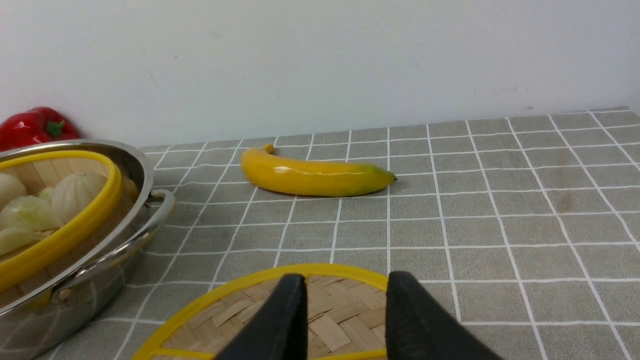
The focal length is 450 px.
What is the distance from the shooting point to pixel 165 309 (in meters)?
0.343

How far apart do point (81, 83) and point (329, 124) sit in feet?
1.025

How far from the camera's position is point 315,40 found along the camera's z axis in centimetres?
51.2

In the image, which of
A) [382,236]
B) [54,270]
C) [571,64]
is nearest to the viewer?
[54,270]

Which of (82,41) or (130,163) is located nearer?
(130,163)

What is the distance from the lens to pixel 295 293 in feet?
0.332

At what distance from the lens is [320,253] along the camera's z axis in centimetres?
37.5

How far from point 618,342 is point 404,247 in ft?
0.506

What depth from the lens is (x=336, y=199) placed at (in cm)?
43.9

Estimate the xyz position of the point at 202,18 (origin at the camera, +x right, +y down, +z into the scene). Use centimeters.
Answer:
(-14.1, -19.0, 50.8)

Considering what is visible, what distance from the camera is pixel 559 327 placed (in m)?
0.285

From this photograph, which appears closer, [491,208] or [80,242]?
[80,242]

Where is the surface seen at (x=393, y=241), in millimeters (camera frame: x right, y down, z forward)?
(53, 44, 376)

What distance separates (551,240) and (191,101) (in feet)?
1.424

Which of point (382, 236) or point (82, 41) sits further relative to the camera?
point (82, 41)

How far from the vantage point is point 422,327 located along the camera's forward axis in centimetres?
8.6

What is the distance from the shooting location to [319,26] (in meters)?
0.502

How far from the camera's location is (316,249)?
38.0 centimetres

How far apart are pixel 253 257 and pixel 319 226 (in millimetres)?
65

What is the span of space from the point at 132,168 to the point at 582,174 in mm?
407

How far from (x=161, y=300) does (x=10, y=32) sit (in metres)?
0.413

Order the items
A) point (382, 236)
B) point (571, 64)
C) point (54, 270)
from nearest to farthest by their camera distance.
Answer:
point (54, 270)
point (382, 236)
point (571, 64)

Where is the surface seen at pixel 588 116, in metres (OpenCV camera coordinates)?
(0.291, -0.081, 0.512)
